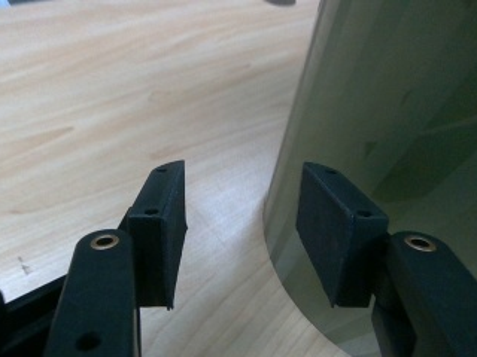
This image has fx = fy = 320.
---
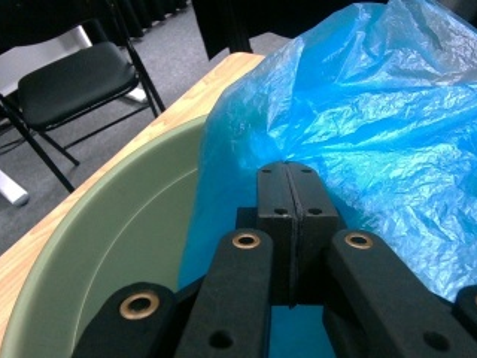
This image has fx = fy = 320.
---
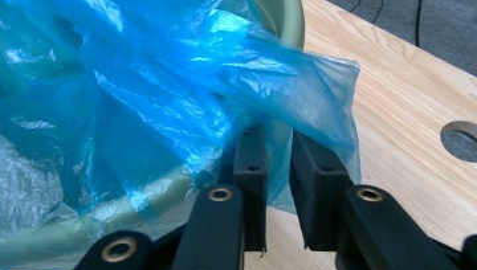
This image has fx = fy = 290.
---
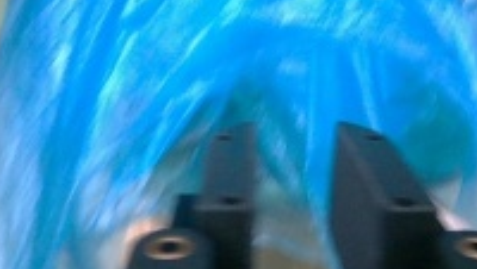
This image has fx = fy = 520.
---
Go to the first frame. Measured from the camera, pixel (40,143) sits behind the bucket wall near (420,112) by 11.6 cm.
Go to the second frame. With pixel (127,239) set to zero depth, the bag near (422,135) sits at -8.3 cm.
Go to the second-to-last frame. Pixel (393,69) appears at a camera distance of 34.8 cm.
